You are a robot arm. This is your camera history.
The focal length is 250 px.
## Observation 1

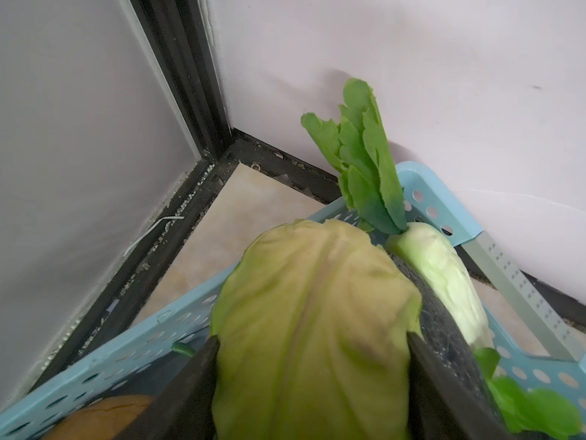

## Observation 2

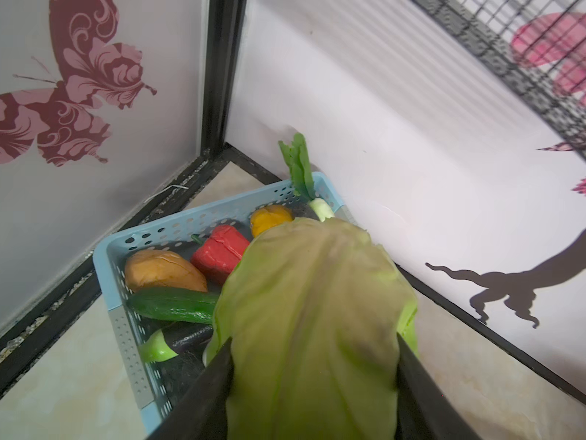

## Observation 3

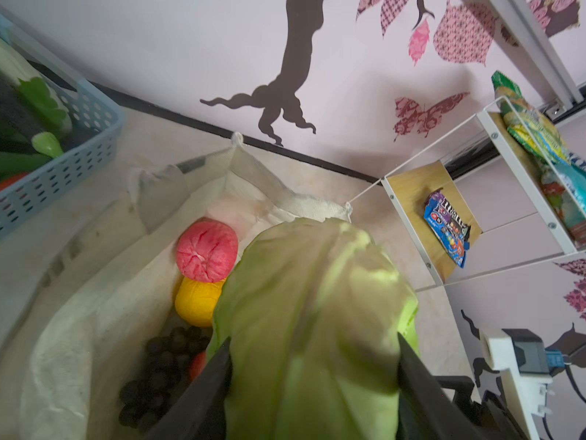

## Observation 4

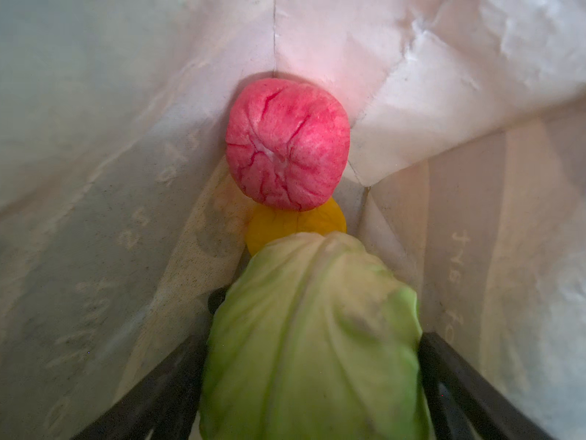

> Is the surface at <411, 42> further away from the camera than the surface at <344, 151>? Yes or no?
No.
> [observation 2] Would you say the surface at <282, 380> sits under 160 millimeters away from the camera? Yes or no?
Yes.
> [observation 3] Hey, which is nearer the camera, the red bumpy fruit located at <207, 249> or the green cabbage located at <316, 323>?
The green cabbage.
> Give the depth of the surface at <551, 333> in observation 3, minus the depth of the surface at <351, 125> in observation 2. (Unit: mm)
194 millimeters.
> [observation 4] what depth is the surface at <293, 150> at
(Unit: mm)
105 millimeters.
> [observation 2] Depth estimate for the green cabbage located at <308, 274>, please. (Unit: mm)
81 millimeters.
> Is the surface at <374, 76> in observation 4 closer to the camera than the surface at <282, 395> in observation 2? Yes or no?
No.
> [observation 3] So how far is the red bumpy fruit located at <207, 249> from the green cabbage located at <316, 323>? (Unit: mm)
220 millimeters.
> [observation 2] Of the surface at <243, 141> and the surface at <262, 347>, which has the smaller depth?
The surface at <262, 347>.
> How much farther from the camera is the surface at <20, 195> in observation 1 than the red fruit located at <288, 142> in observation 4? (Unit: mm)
56 millimeters.
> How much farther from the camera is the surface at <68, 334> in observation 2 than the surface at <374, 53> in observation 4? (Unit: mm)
189 millimeters.
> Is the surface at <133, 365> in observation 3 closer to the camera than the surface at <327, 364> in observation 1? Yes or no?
No.
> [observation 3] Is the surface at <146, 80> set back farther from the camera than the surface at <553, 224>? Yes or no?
Yes.
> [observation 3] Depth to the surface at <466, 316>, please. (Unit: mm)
697 millimeters.
